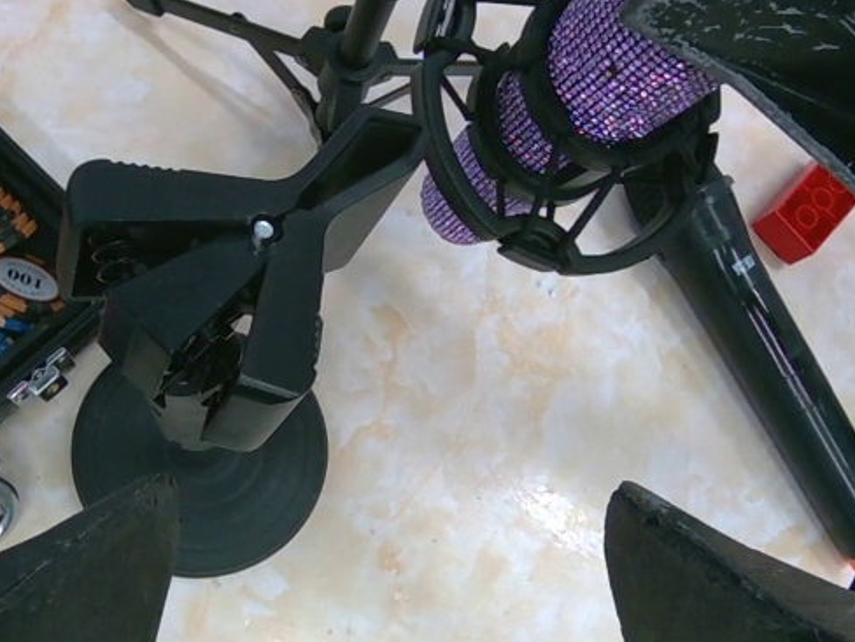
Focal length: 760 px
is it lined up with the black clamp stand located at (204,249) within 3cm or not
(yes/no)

No

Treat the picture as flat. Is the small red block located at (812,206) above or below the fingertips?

Above

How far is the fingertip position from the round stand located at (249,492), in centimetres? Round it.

19cm

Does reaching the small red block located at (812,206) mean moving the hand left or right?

Right

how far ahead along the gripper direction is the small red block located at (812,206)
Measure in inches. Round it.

11in

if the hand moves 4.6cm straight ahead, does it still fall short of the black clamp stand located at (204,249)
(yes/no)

No

